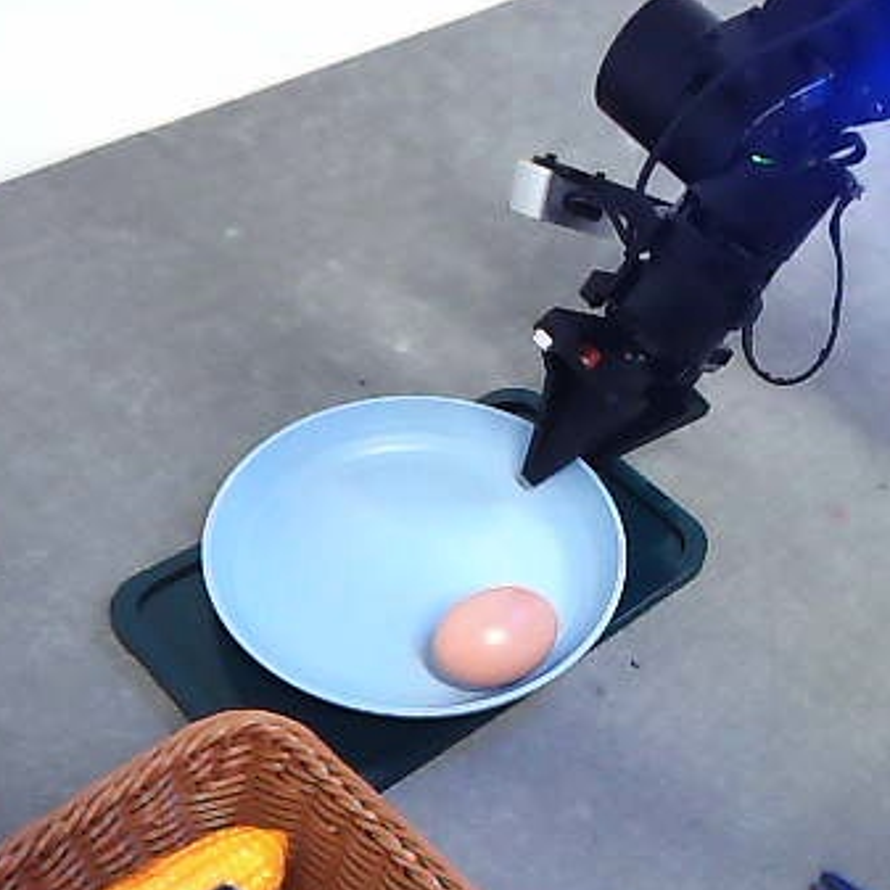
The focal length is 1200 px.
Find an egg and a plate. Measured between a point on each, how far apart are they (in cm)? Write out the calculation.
Egg: at (497, 635), depth ≈ 53.2 cm
Plate: at (381, 511), depth ≈ 62.6 cm
Gap across the image ≈ 9.1 cm
Depth gap = 62.6 − 53.2 = 9.4 cm
Distance = √(gap across the image² + depth gap²) = √(9.1² + 9.4²) = 13.1 cm
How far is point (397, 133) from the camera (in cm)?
86.7
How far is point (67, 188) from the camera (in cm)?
78.8
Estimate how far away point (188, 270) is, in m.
0.75
